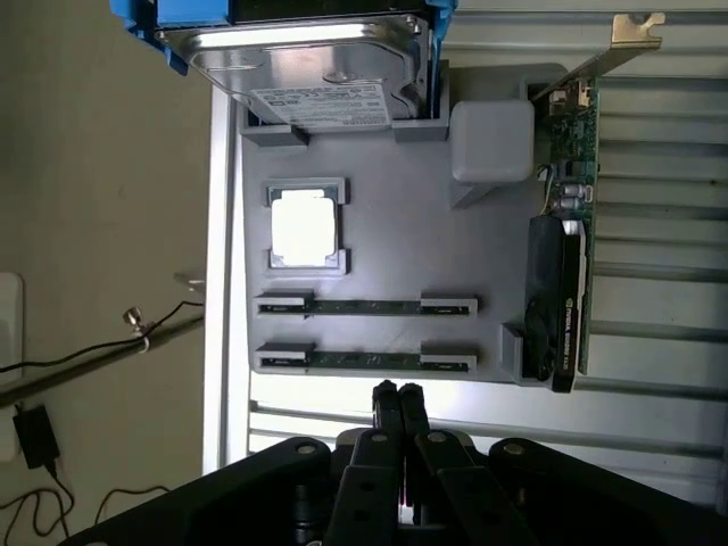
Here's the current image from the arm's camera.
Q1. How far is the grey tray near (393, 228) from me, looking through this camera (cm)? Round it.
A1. 30 centimetres

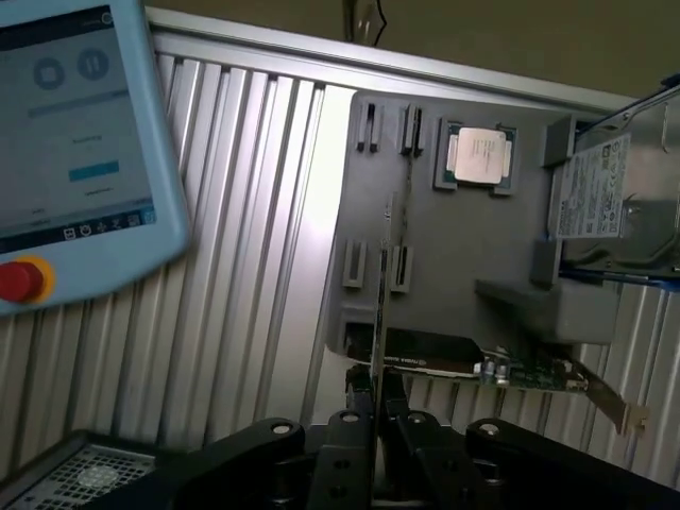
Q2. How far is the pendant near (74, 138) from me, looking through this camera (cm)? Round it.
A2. 31 centimetres

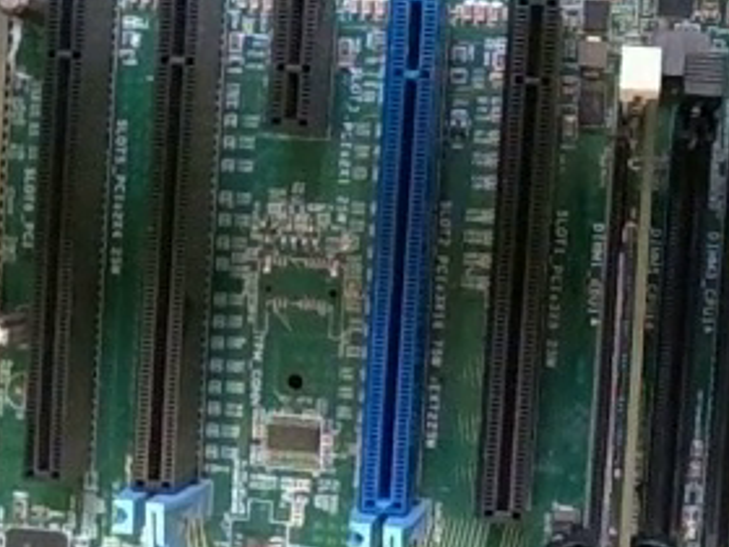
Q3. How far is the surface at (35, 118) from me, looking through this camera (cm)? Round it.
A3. 20 centimetres

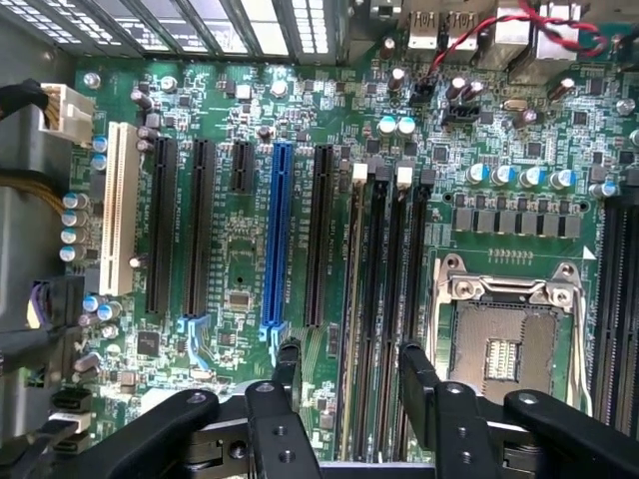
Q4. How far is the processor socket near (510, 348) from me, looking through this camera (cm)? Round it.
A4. 19 centimetres

